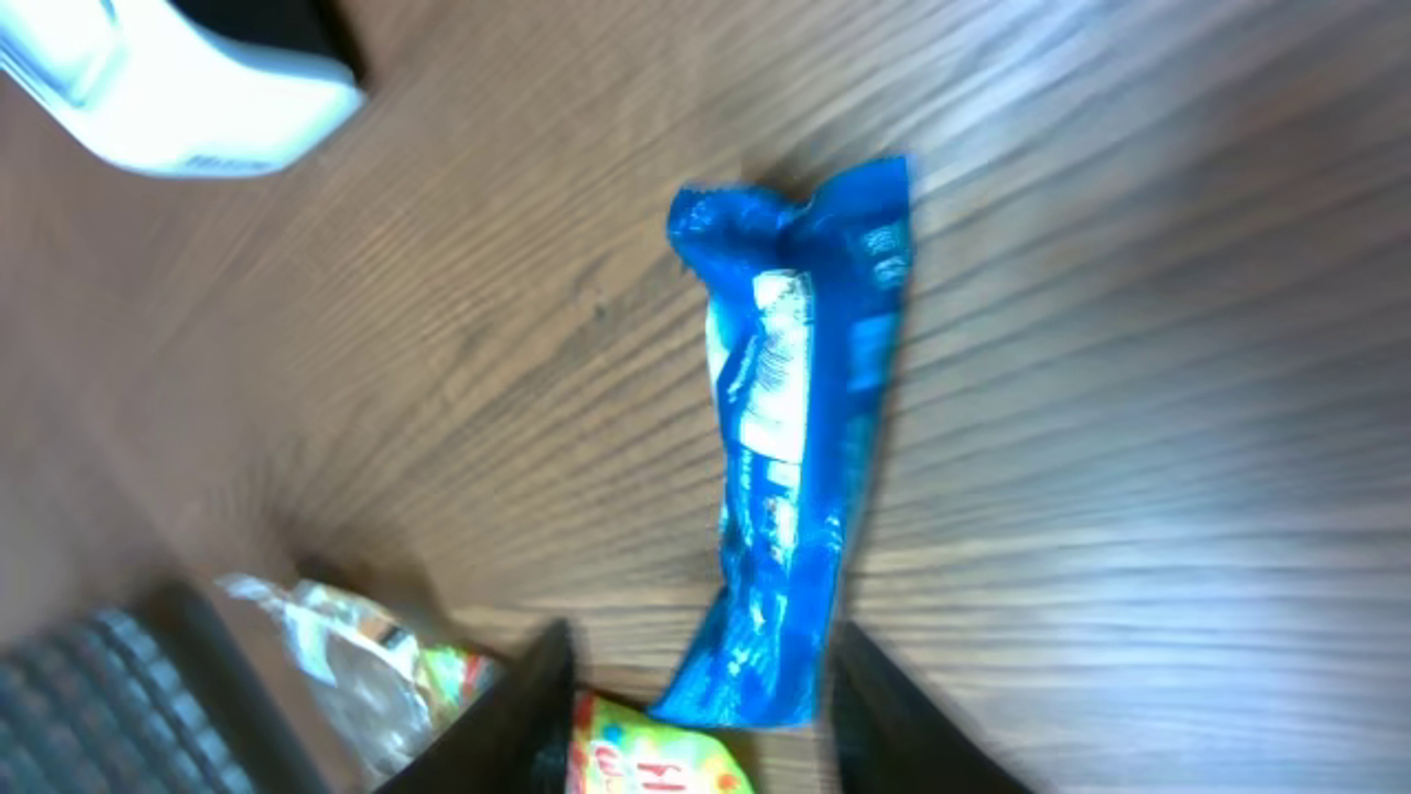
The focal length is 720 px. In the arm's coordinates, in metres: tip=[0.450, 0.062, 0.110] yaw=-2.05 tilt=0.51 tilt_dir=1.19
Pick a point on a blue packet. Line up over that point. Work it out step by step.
Blue packet: at (801, 267)
Going straight down, the gripper lands at: (925, 345)
Error right in the picture ≈ -0.026 m
Error up in the picture ≈ 0.024 m
Picture right, in the arm's axes = (cos(yaw), sin(yaw)) = (cos(-2.05), sin(-2.05)) = (-0.461, -0.887)
Picture up, in the arm's axes = (-sin(yaw), cos(yaw)) = (0.887, -0.461)
Move = error right × picture right + error up × picture up = -0.026 × (-0.461, -0.887) + 0.024 × (0.887, -0.461) = (0.033, 0.012) m
Target = tip + move = (0.450, 0.062) + (0.033, 0.012) = (0.483, 0.074) m
Distance to move = √(0.033² + 0.012²) = 0.035 m
Lined up before moving (within 0.02 m)? 0.035 ≥ 0.02, so no
